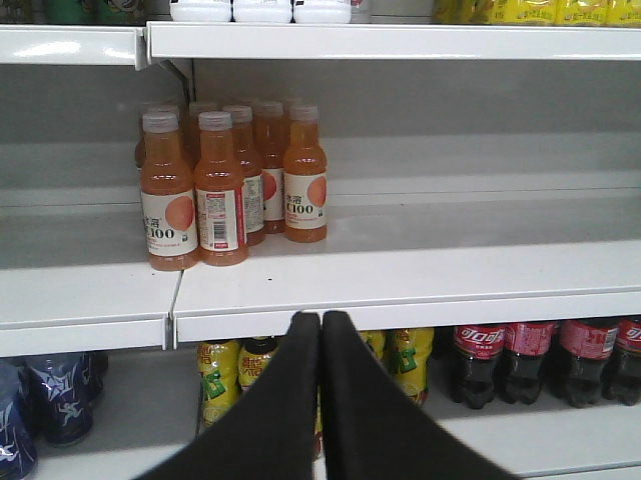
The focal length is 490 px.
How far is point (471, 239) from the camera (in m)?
0.76
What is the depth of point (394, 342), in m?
0.78
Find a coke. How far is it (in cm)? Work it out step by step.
Pixel: (477, 342)
Opposite edges: (454, 364), (495, 366)
Span in pixels = √((495 − 454)² + (366 − 364)²) = 41 px
True span ≈ 6.4 cm
Depth = focal length × true span / span in pixels = 490 × 6.4 / 41 = 76.5 cm
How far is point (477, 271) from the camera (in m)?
0.66
